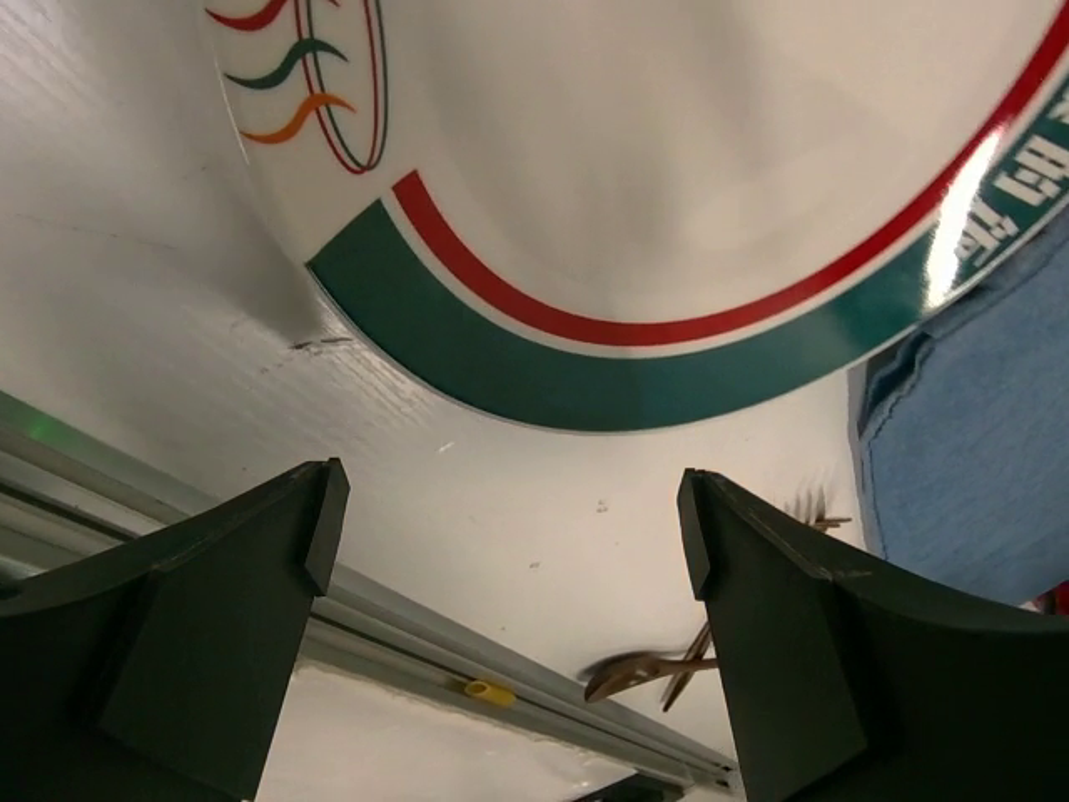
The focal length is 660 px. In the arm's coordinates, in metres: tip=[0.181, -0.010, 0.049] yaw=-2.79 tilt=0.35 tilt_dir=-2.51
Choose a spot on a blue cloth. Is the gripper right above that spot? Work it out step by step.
Blue cloth: pixel (962, 438)
Where the gripper would land: (484, 421)
Error right in the image ~ 0.207 m
Error up in the image ~ -0.088 m
Image right, in the arm's axes = (cos(yaw), sin(yaw)) = (cos(-2.79), sin(-2.79)) = (-0.939, -0.344)
Image up, in the arm's axes = (-sin(yaw), cos(yaw)) = (0.344, -0.939)
Move = error right * image right + error up * image up = 0.207 * (-0.939, -0.344) + (-0.088) * (0.344, -0.939) = (-0.225, 0.011) m
New position = tip + move = (0.181, -0.010) + (-0.225, 0.011) = (-0.044, 0.001) m
Length of the move = sqrt((-0.225)**2 + 0.011**2) = 0.225 m
Lined up (within 0.02 m)? 0.225 >= 0.02, so no
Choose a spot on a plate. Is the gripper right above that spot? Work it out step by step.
Plate: pixel (603, 216)
Where the gripper would land: (484, 421)
Error right in the image ~ 0.038 m
Error up in the image ~ 0.038 m
Image right, in the arm's axes = (cos(yaw), sin(yaw)) = (cos(-2.79), sin(-2.79)) = (-0.939, -0.344)
Image up, in the arm's axes = (-sin(yaw), cos(yaw)) = (0.344, -0.939)
Move = error right * image right + error up * image up = 0.038 * (-0.939, -0.344) + 0.038 * (0.344, -0.939) = (-0.023, -0.049) m
New position = tip + move = (0.181, -0.010) + (-0.023, -0.049) = (0.158, -0.059) m
Length of the move = sqrt((-0.023)**2 + (-0.049)**2) = 0.054 m
Lined up (within 0.02 m)? 0.054 >= 0.02, so no
